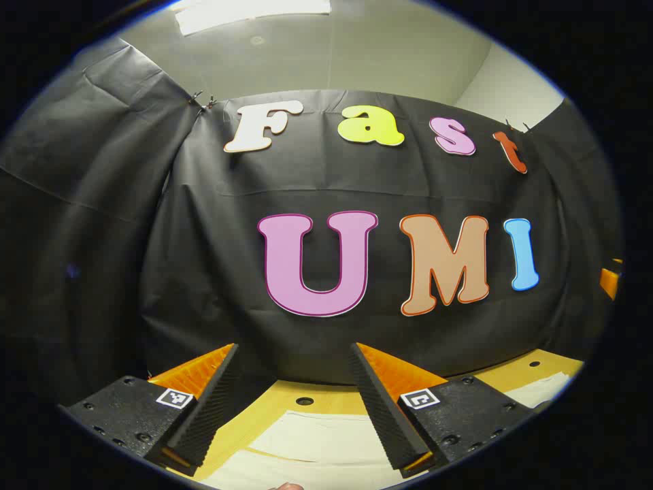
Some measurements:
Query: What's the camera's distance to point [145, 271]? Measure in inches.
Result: Roughly 22.5 in from the viewpoint.
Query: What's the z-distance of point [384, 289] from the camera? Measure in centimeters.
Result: 55.3 cm, roughly.
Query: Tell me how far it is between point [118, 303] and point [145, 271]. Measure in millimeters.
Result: My estimate is 178 mm.
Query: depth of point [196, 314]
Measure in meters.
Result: 0.580 m.
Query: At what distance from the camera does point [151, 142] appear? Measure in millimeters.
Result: Point [151, 142] sits about 602 mm away.
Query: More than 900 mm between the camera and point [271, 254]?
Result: no
